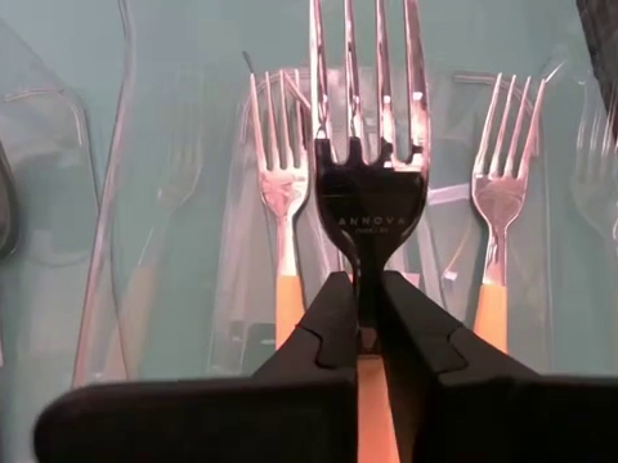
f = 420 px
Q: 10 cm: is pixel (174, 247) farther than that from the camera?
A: yes
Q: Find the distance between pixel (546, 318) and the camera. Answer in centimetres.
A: 18.2
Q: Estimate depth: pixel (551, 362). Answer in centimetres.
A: 17.9
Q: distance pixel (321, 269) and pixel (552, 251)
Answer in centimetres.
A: 10.6
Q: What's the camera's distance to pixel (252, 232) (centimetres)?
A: 19.9
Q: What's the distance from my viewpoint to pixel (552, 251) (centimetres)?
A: 18.7
